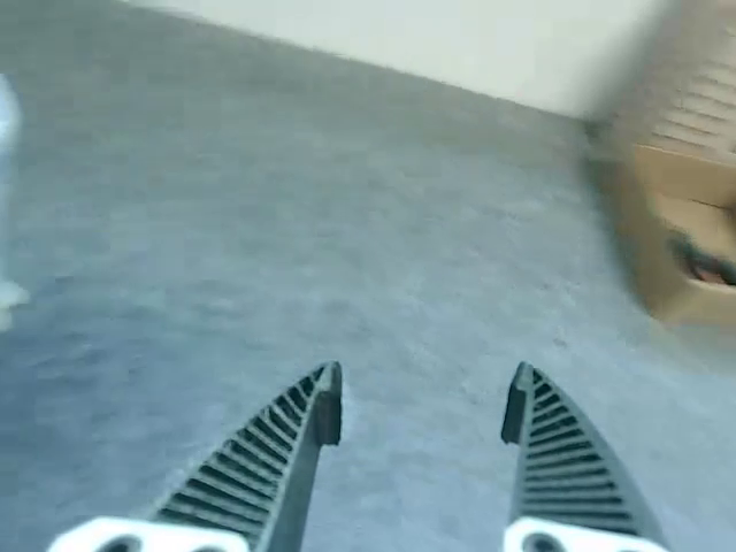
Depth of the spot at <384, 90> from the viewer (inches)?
The distance between the lens and the spot at <384, 90> is 19.4 in.
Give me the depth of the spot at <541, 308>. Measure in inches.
From the lens, the spot at <541, 308> is about 16.0 in away.
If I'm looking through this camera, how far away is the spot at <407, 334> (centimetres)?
The spot at <407, 334> sits 35.4 cm from the camera.
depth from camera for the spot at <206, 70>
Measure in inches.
The camera sees the spot at <206, 70> at a depth of 17.0 in.
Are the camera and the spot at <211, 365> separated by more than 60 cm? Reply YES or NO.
NO
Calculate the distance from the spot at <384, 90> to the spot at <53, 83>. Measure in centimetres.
The real-world distance between the spot at <384, 90> and the spot at <53, 83> is approximately 27.0 cm.
